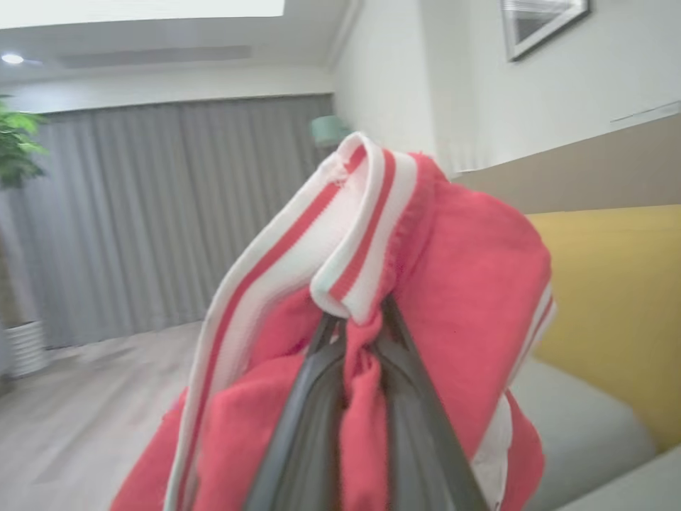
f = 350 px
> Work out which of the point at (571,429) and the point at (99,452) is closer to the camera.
The point at (571,429)
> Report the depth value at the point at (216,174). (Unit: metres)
3.40 m
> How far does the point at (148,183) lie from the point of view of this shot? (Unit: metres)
3.26 m
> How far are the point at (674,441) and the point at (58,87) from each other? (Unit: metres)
4.28 m
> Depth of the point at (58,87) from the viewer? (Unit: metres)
3.03 m
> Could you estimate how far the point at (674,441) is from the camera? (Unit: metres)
0.57 m
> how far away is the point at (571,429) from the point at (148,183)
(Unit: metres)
3.59 m
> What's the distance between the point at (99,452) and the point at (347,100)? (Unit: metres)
3.03 m
